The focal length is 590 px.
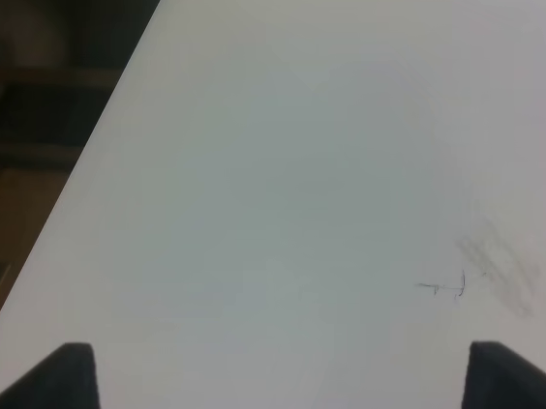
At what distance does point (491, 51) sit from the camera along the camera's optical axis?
52.2cm

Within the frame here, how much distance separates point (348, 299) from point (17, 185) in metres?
1.429

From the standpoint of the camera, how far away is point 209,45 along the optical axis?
55.6 centimetres

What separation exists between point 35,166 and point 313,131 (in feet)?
4.407

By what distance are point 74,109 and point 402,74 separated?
1412 mm

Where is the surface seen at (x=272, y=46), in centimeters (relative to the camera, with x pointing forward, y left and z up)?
(55.0, 0.0, 14.6)

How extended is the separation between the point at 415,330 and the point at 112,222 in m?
0.232

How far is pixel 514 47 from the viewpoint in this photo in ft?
1.717

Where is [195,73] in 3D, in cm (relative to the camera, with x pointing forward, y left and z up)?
(53.5, 7.0, 11.9)

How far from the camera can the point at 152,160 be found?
0.476m

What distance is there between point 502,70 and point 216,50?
0.254 meters

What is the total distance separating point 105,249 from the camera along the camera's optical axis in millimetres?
428

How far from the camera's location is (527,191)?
43.0 centimetres

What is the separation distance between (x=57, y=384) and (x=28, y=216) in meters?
1.571

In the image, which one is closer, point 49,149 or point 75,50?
point 49,149

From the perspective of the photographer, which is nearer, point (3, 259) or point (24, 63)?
point (3, 259)

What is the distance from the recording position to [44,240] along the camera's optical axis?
1.433 feet

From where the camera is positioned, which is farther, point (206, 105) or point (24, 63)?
point (24, 63)

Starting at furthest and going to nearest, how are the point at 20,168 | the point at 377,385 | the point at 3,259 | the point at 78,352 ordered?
the point at 20,168 → the point at 3,259 → the point at 377,385 → the point at 78,352

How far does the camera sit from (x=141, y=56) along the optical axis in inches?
21.83

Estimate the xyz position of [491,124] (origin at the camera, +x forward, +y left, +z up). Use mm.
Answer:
(472, -173, 64)

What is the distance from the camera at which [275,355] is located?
370 mm

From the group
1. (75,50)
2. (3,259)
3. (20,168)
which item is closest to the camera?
(3,259)
